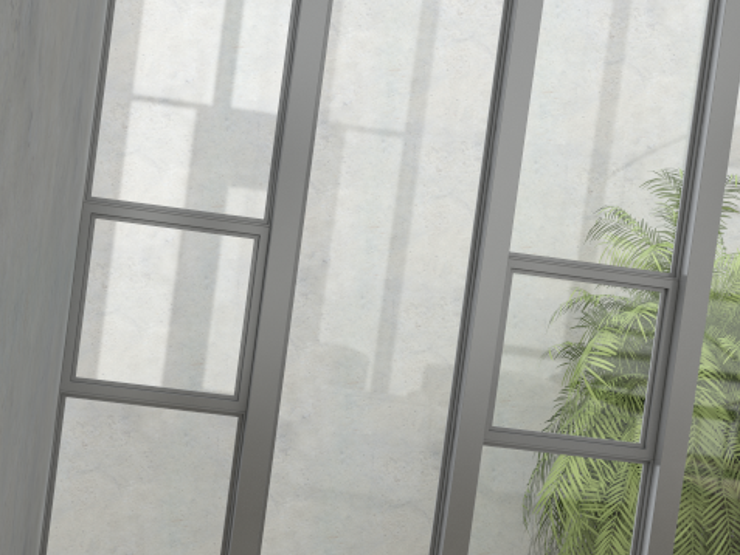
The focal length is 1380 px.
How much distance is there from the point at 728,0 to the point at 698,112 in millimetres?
491

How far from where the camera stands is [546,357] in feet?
20.1

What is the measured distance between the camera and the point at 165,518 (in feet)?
19.2

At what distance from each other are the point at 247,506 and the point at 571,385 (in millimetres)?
1531

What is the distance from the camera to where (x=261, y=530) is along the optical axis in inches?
234

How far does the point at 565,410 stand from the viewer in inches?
242

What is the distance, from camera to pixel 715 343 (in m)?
6.25

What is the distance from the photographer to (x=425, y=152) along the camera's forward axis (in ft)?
19.7

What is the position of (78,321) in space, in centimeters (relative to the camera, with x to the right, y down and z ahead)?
(-124, 19, 577)

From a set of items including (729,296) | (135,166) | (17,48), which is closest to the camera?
(17,48)

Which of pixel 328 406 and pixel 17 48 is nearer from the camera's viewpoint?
pixel 17 48

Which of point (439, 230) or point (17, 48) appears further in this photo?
point (439, 230)

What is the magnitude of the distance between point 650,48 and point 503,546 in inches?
90.1

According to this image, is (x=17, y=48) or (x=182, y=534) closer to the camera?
(x=17, y=48)

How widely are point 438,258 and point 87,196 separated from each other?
5.03ft

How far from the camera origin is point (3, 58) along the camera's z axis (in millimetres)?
2180

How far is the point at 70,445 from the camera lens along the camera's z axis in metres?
5.79

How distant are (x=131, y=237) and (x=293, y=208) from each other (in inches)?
27.7

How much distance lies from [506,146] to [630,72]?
68cm

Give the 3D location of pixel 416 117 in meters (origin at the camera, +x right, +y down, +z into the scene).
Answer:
(0.20, -0.69, 5.98)

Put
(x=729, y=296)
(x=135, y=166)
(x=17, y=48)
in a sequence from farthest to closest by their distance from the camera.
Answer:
(x=729, y=296), (x=135, y=166), (x=17, y=48)

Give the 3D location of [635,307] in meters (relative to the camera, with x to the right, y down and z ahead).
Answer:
(1.17, 0.14, 6.18)

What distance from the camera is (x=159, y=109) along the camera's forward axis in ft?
19.0
